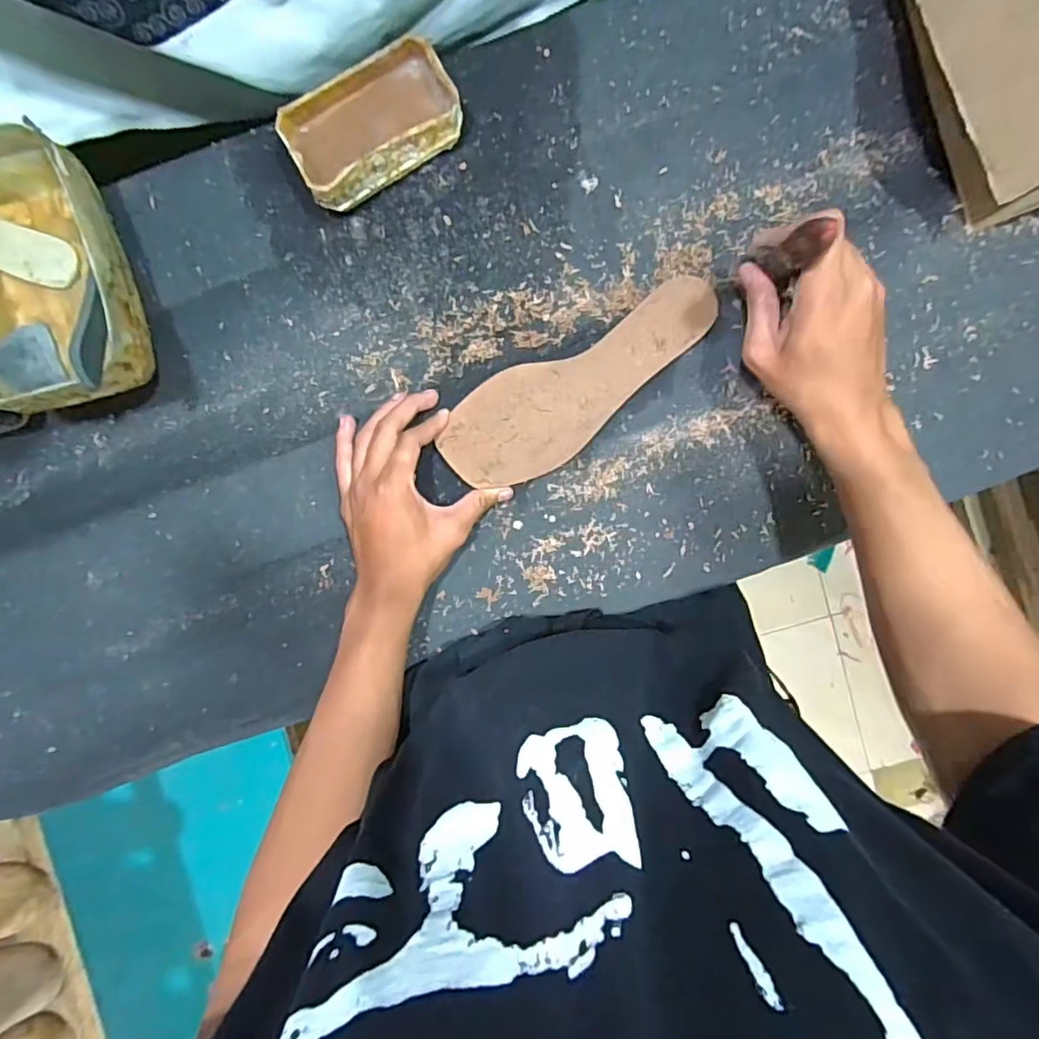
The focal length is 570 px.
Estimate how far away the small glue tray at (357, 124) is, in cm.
42.1
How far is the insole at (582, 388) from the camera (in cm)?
44.8
